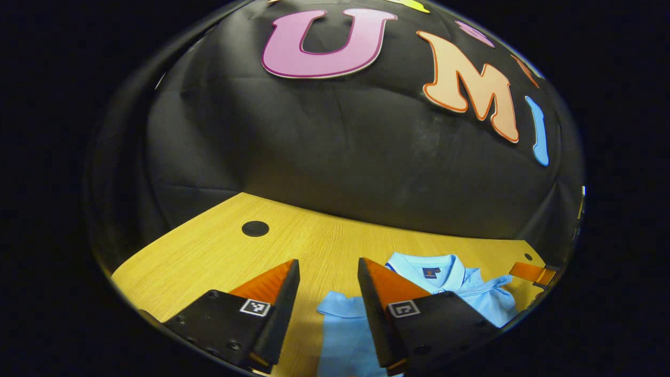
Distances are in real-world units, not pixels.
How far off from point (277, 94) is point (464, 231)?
0.588 meters

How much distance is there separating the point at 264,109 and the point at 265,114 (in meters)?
0.013

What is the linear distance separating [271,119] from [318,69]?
15.5cm

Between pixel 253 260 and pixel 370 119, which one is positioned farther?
pixel 370 119

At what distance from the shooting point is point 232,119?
0.325 m

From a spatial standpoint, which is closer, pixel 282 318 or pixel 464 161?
pixel 282 318

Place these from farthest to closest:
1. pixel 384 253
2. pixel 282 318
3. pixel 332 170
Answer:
pixel 332 170 → pixel 384 253 → pixel 282 318

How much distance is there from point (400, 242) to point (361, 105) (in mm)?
311

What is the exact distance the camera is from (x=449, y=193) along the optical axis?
1.038 feet

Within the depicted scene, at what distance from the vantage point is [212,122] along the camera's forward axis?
0.330 metres

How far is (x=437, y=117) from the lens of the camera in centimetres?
26.4

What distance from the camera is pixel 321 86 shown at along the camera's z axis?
0.279m

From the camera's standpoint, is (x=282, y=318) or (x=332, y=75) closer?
(x=282, y=318)

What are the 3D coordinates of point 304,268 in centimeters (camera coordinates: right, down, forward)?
(-4.1, 12.1, 20.1)

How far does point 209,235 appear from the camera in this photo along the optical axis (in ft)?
0.709

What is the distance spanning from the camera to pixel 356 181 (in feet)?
1.121

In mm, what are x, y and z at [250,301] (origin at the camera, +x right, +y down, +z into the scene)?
(-45, 68, 62)

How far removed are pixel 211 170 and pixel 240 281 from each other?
364mm

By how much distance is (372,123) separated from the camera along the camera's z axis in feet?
0.962

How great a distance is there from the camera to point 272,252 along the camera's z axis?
0.220m

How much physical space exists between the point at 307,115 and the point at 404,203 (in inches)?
11.34

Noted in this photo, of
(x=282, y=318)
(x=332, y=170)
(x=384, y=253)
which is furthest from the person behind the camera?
(x=332, y=170)

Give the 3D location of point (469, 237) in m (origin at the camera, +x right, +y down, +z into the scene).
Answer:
(0.380, 0.153, 0.348)
